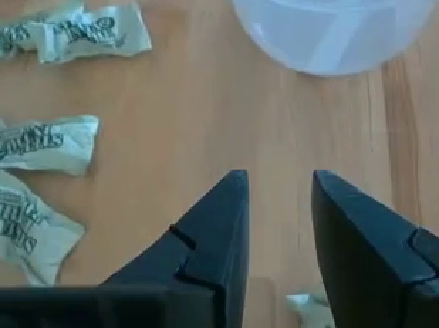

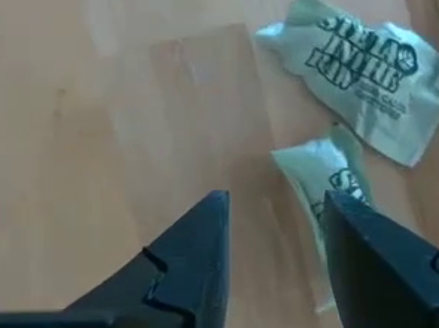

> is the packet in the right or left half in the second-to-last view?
left
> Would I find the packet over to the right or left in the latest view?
right
